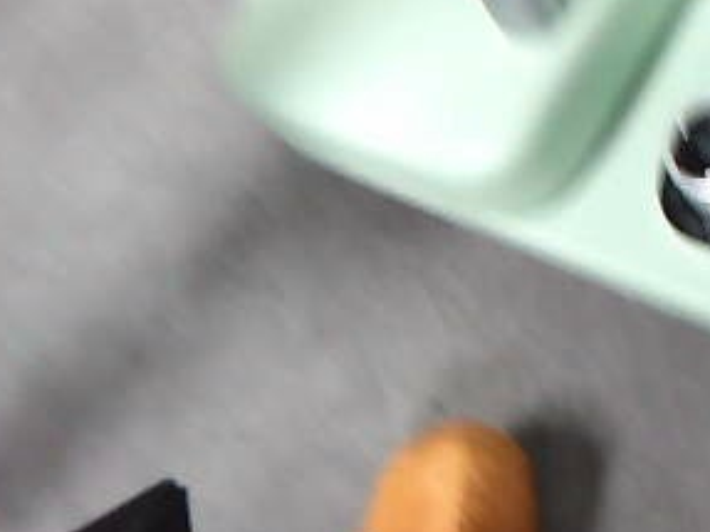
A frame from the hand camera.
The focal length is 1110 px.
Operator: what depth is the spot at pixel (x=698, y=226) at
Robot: approximately 31.5 centimeters
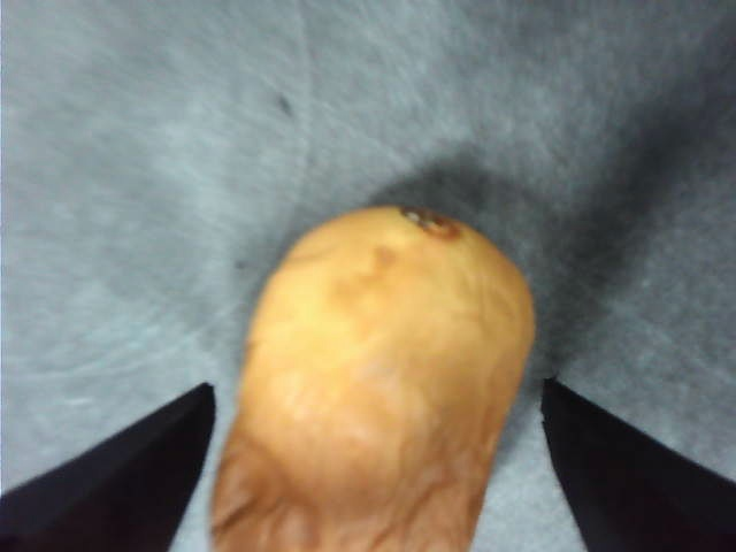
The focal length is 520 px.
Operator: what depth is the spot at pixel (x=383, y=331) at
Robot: approximately 7.7 centimeters
